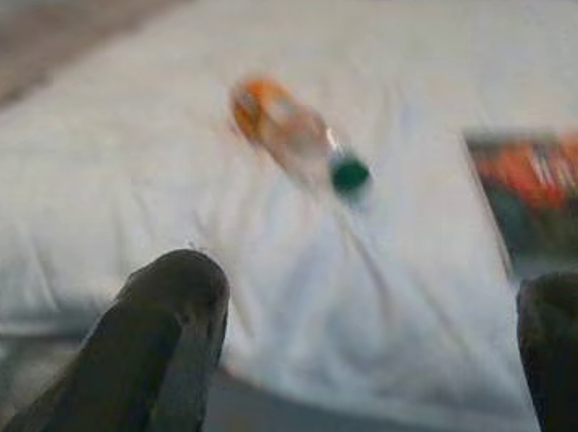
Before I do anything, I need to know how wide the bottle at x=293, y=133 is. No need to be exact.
Around 6 cm across.
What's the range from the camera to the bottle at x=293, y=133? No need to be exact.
The depth is 59 cm.
